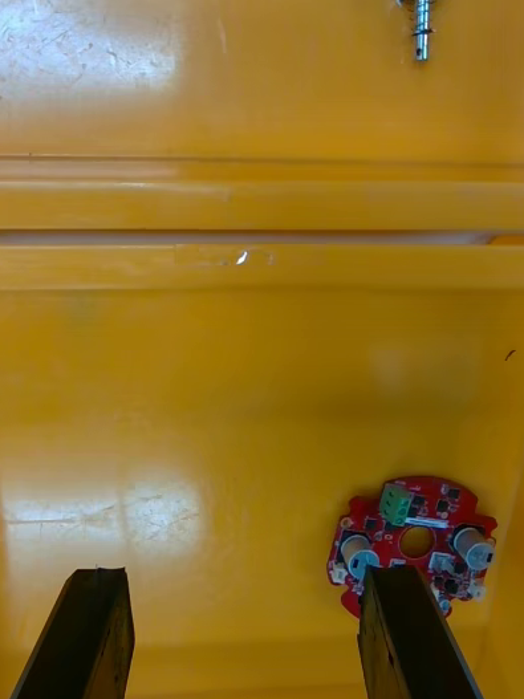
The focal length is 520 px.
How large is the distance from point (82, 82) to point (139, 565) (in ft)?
0.77

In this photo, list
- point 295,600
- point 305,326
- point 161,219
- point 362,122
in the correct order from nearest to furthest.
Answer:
point 161,219 → point 362,122 → point 305,326 → point 295,600

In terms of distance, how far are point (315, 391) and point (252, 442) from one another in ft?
0.13

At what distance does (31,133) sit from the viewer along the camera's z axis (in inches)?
7.92

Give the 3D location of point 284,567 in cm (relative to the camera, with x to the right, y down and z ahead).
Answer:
(1.2, 12.0, 28.9)

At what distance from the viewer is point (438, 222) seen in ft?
0.54

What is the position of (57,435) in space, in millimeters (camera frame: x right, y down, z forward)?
(-98, 41, 248)

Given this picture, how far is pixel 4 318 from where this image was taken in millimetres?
226

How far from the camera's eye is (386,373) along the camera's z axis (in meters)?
0.25

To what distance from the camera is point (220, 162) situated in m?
0.21

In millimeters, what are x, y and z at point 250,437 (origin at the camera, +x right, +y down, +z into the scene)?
(-6, 43, 258)

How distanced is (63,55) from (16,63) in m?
0.02

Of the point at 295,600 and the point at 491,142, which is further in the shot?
the point at 295,600

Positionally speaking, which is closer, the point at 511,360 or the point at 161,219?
the point at 161,219

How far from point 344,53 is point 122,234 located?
0.387 ft

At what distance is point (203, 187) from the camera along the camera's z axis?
0.15 m

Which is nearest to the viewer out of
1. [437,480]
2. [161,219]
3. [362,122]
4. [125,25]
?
[161,219]

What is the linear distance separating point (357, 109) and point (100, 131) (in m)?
0.10

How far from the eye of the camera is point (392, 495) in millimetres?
269

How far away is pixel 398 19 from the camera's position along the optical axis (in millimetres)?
199

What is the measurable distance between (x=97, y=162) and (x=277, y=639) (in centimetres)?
27.7

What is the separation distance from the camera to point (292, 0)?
0.19 metres

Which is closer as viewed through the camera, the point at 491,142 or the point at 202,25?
the point at 202,25
